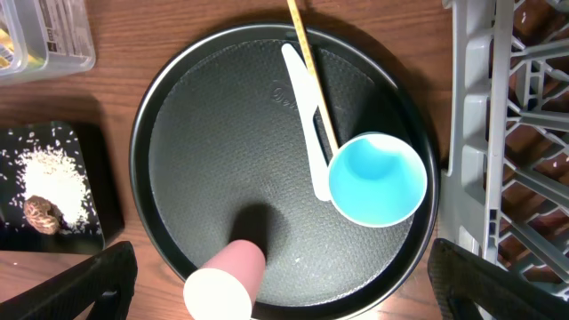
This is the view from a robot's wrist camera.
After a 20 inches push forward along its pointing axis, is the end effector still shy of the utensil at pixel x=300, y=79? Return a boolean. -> False
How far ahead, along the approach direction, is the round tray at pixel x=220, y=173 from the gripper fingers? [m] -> 0.245 meters.
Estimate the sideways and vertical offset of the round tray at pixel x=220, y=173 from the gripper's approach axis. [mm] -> Left 78 millimeters / down 94 millimeters.
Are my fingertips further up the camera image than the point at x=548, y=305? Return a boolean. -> True.
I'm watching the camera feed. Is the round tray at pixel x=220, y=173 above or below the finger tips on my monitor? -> Above.
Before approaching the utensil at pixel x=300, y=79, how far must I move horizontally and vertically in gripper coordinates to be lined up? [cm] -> Right 1.8 centimeters / up 2.1 centimeters.
